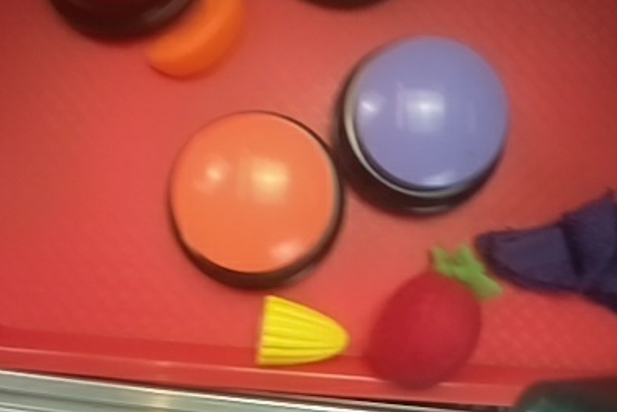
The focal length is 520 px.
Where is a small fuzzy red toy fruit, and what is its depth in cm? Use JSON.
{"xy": [428, 327], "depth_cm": 23.0}
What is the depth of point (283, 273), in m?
0.245
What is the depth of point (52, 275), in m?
0.257
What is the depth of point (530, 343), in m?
0.264
